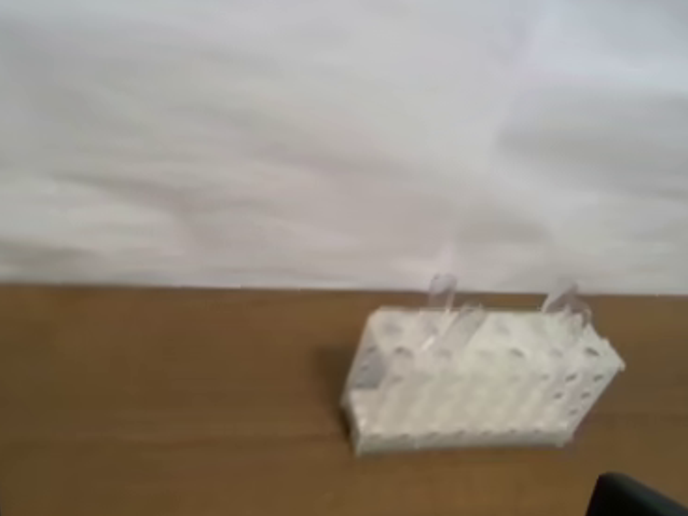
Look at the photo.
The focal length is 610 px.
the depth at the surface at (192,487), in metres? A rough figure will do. Depth: 0.38 m.
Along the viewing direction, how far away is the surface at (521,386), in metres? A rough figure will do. It's about 0.43 m away.
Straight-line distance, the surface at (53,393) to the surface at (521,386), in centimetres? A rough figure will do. They're about 34 cm apart.
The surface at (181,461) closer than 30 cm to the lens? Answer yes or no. no
